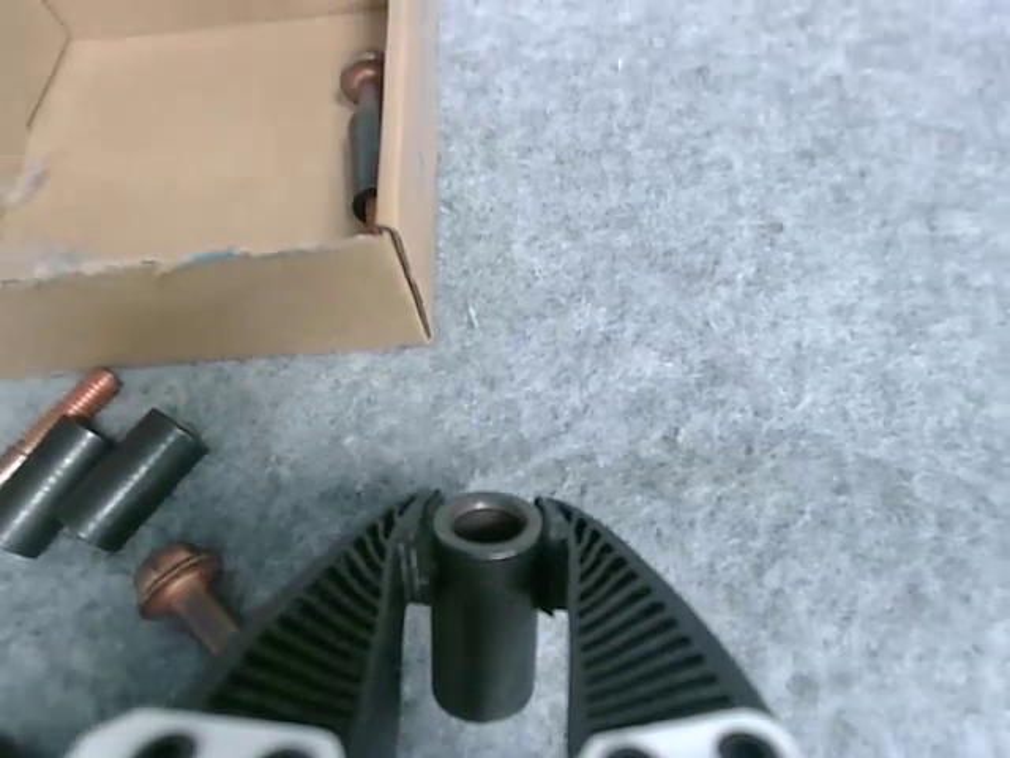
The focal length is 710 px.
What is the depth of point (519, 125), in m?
0.24
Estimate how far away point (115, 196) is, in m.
0.24
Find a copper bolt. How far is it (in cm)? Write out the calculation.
Position in the image: (174, 580)
Edges: (141, 566), (228, 611)
Span in pixels = sqrt((228 - 141)^2 + (611 - 566)^2) = 98 px
Real span ≈ 2.4 cm
Depth = focal length * real span / span in pixels = 710 * 2.4 / 98 = 17.4 cm
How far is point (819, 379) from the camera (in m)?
0.19
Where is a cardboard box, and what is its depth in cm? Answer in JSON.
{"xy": [180, 228], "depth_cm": 23.3}
